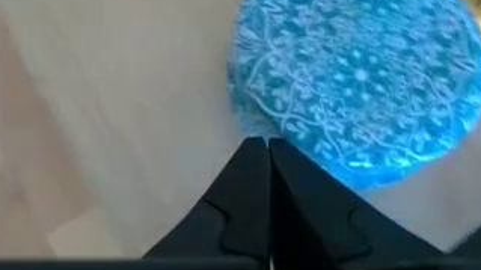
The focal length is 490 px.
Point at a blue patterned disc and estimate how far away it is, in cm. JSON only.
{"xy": [358, 67], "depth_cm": 11.8}
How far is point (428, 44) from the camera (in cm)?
12.1
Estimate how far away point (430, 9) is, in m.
0.126
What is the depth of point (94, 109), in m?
0.146
